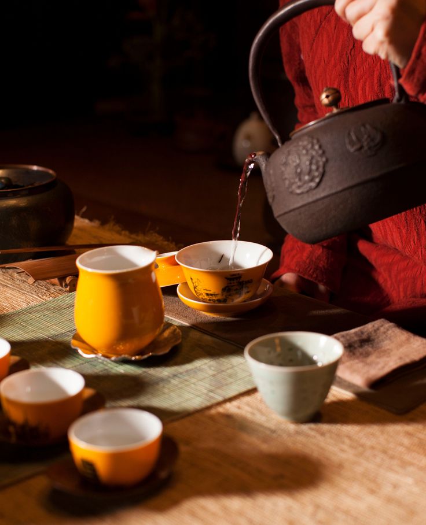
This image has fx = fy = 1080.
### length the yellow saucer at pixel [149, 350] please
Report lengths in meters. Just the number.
0.100

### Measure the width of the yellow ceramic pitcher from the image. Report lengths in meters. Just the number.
0.075

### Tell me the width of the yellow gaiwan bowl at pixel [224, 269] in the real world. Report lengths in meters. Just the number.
0.081

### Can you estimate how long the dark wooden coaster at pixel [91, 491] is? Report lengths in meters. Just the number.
0.087

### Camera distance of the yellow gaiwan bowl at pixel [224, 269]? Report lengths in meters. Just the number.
1.082

